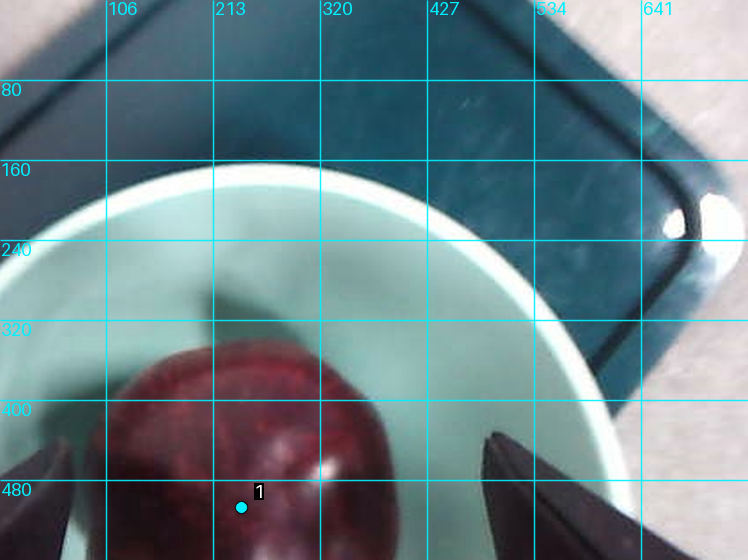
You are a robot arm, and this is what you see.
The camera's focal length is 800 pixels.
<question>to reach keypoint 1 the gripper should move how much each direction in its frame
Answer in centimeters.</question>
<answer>left 1 cm, down 1 cm, forward 0 cm</answer>
